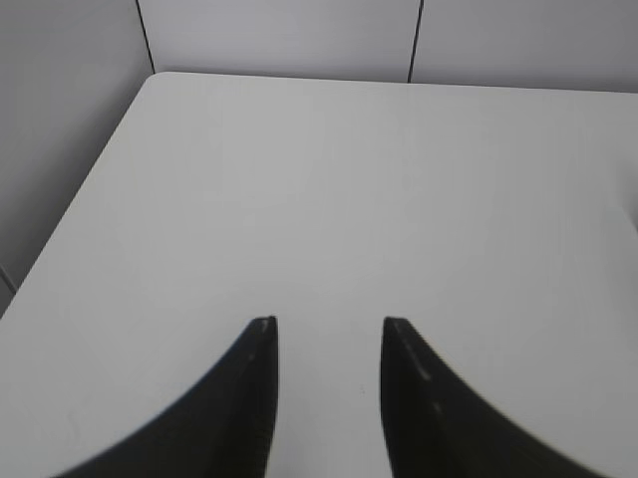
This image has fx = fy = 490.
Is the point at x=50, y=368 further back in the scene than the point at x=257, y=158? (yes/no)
No.
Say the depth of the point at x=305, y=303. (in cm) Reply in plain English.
The camera is 43.2 centimeters from the point at x=305, y=303.
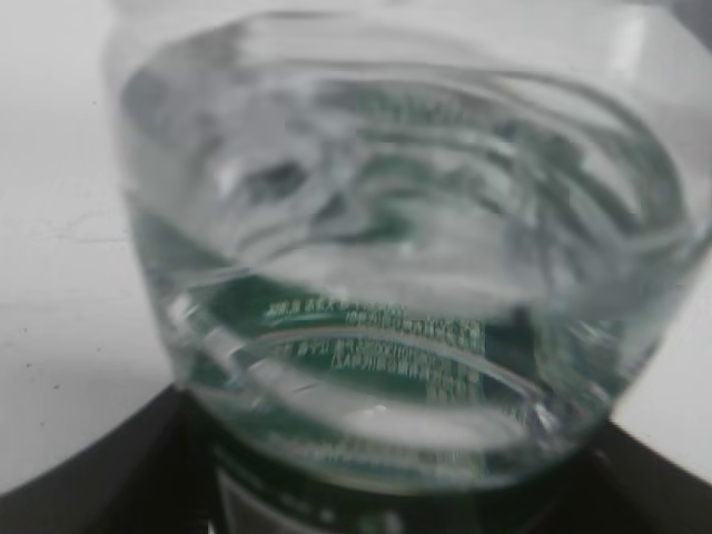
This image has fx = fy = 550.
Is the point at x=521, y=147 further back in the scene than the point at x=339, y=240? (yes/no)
Yes.
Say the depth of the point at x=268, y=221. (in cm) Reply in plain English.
The camera is 22.6 centimeters from the point at x=268, y=221.
